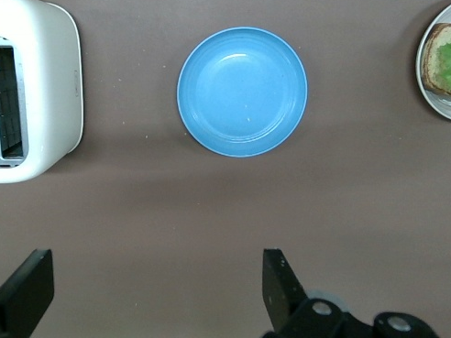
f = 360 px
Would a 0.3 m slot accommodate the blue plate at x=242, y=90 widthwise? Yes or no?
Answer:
Yes
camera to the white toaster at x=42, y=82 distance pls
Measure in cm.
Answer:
40.1 cm
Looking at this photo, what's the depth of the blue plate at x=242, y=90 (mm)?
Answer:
553 mm
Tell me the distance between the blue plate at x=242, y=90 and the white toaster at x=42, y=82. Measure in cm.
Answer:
29.4 cm
